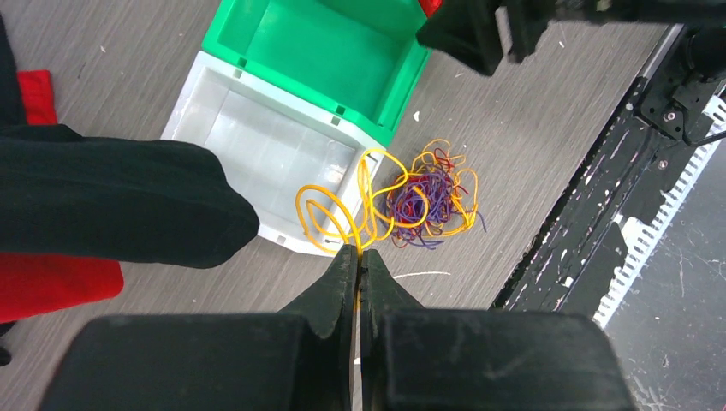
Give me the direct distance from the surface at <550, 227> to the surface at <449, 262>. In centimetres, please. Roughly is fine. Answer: 13
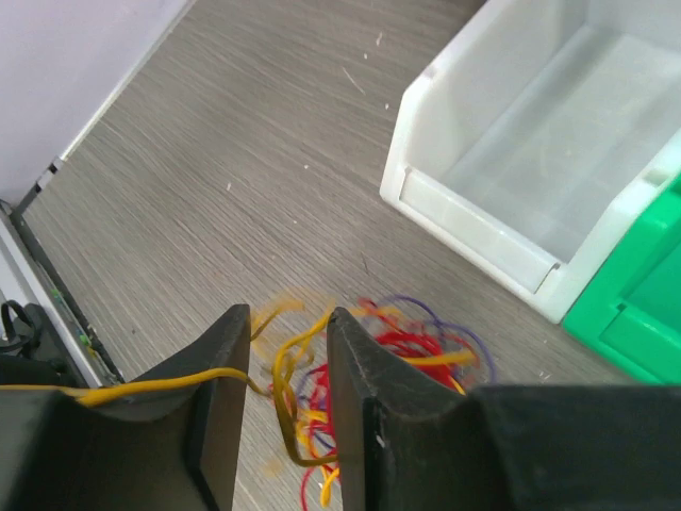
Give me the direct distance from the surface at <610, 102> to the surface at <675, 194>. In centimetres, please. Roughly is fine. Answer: 13
